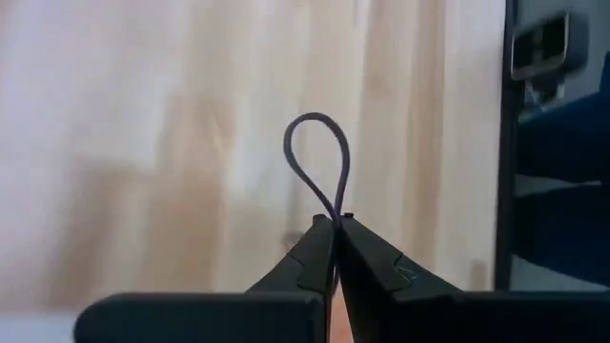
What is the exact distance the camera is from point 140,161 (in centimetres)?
18.8

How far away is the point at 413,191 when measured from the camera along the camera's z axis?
0.805ft

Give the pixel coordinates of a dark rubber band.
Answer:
(319, 157)

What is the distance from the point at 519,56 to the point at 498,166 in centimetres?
9.6

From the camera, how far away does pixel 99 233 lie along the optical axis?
0.588ft

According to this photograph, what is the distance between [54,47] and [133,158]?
7.7cm

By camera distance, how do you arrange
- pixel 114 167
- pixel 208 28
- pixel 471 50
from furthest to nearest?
pixel 471 50
pixel 208 28
pixel 114 167

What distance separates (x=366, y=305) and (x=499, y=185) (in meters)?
0.257

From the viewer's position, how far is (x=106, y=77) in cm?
18.5

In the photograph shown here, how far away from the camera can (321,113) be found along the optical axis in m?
0.226

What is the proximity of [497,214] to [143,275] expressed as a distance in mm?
280

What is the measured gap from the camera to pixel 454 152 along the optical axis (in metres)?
0.260

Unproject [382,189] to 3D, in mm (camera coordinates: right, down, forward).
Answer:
(58, 11, 237)

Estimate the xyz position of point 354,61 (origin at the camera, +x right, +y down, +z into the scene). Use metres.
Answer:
(0.036, -0.087, 0.237)

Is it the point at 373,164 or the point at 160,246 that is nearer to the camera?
the point at 160,246

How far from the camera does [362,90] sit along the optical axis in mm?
237

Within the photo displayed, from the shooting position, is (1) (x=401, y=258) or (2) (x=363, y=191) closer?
(1) (x=401, y=258)

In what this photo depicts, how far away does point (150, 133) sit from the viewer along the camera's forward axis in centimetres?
19.1
